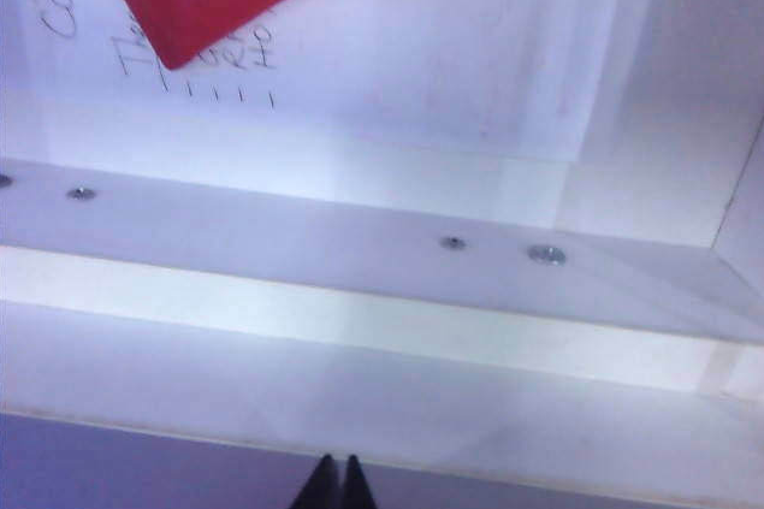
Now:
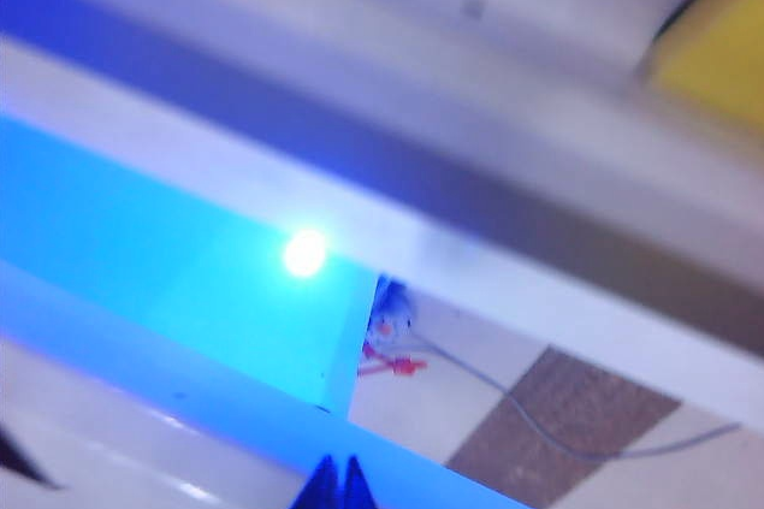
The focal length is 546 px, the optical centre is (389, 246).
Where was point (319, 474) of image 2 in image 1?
on the gripper
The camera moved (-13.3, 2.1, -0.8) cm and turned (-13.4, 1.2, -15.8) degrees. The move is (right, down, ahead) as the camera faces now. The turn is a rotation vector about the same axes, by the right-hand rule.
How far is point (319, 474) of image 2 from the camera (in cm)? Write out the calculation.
Same point in image 1: it moves with the camera, so can't triangulate
Depth by eye ~ 8.8 cm
